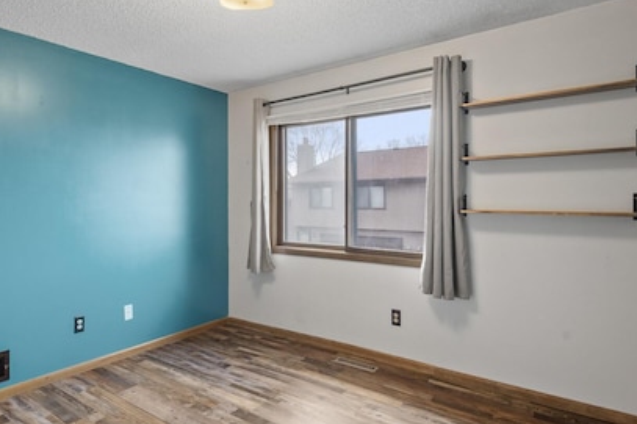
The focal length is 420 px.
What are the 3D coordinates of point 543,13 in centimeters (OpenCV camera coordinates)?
(132, -118, 269)

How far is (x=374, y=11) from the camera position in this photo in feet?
8.45

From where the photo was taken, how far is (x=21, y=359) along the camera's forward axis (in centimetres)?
262

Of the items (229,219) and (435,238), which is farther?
(229,219)

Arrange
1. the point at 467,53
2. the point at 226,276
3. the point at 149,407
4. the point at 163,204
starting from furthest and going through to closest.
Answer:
the point at 226,276
the point at 163,204
the point at 467,53
the point at 149,407

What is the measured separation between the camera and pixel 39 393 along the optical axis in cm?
260

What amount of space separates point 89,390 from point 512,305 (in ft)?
9.24

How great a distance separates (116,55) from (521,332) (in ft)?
11.2

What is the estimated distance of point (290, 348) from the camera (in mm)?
3615

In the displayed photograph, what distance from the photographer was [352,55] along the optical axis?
10.9 ft

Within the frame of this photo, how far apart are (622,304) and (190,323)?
320cm

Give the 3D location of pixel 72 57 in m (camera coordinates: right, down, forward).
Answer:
(-1.79, -1.12, 2.91)

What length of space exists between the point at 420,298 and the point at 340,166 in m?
1.30

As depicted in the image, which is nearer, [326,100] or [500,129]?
[500,129]

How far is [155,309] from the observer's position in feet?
11.6

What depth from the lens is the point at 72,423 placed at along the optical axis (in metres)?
2.27

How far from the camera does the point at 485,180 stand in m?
2.93

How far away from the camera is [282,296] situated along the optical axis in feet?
12.9

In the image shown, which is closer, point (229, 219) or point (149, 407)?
point (149, 407)

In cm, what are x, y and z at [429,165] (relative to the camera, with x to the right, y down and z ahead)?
(75, -33, 306)

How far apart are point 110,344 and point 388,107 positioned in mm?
2837

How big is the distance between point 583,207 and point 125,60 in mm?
3281

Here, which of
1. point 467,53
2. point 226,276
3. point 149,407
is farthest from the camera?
point 226,276
